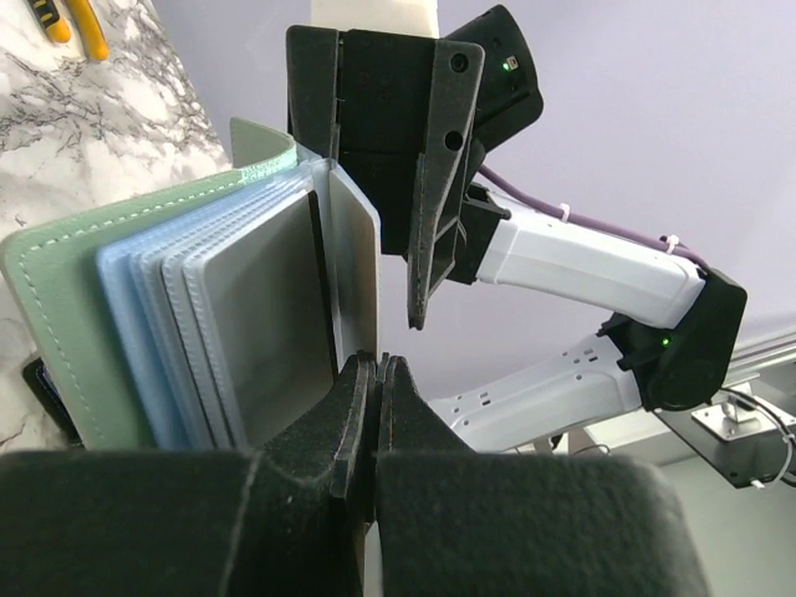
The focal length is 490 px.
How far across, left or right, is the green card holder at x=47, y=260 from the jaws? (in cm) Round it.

6 cm to the left

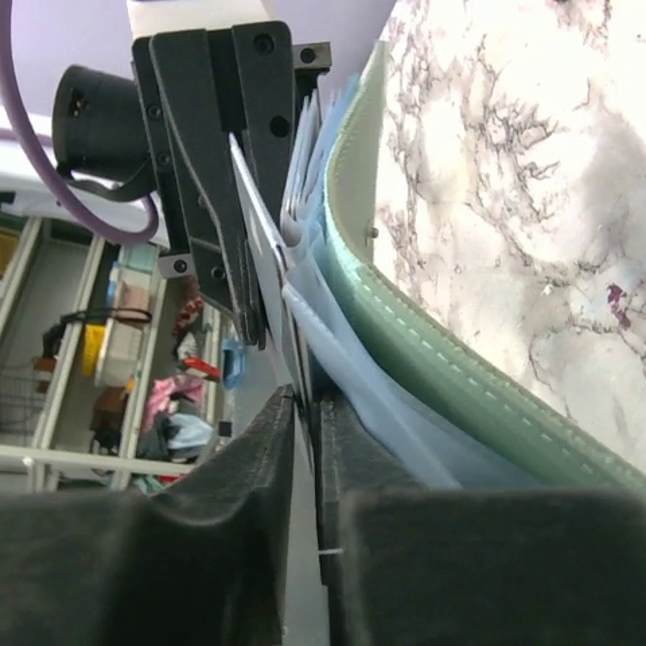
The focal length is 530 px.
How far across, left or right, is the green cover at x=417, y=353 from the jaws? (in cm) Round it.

2 cm to the right

